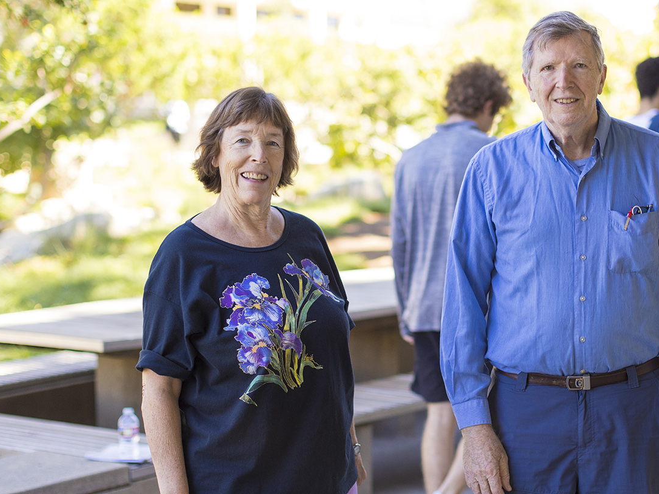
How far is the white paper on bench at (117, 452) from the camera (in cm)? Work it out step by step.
Edge pixels: (85, 453), (150, 453)
True span ~ 26.7 cm
Apparent span = 150 - 85 = 65 px
Focal length ~ 920 px
Depth = focal length * true span / apparent span = 920 * 26.7 / 65 = 377.9 cm
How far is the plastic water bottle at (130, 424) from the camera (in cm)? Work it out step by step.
Edge pixels: (128, 407), (128, 444)
True span ~ 15.3 cm
Apparent span = 444 - 407 = 37 px
Depth = focal length * true span / apparent span = 920 * 15.3 / 37 = 380.4 cm
